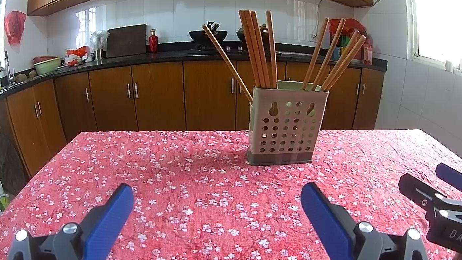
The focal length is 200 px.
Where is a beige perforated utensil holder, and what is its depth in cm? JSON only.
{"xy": [285, 115], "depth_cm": 32.3}
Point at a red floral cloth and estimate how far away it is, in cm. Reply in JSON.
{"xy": [218, 248], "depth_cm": 20.4}
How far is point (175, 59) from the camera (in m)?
1.32
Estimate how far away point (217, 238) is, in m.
0.22
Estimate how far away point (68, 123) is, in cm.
141.9
